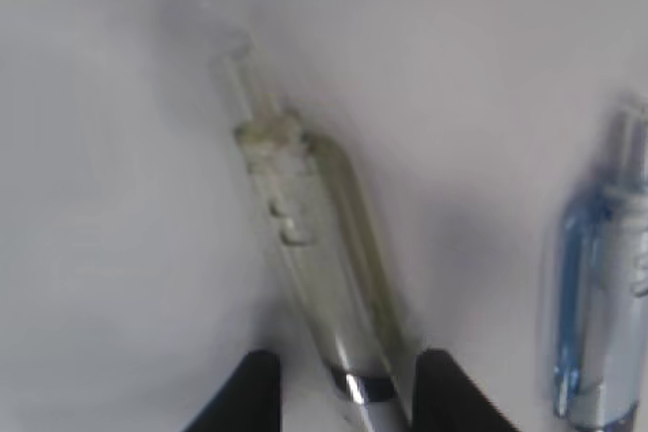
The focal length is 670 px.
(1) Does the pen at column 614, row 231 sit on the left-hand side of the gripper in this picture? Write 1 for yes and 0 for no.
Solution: 0
